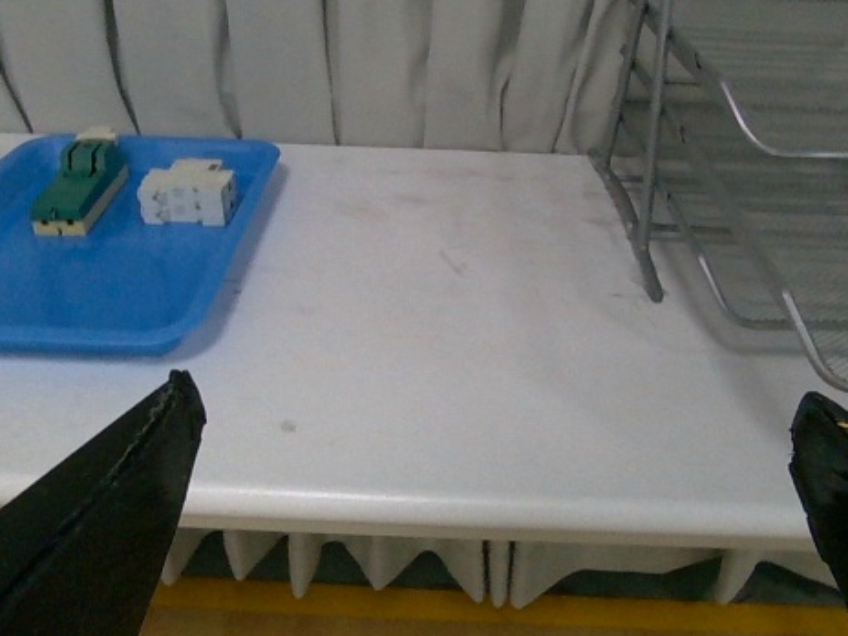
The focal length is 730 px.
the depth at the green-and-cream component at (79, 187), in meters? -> The green-and-cream component at (79, 187) has a depth from the camera of 0.664 meters.
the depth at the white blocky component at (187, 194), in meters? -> The white blocky component at (187, 194) has a depth from the camera of 0.653 meters.
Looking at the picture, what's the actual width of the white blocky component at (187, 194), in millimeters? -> From the image, the width of the white blocky component at (187, 194) is estimated at 86 millimeters.
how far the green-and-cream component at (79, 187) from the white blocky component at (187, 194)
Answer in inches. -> The actual distance between the green-and-cream component at (79, 187) and the white blocky component at (187, 194) is close to 4.1 inches.
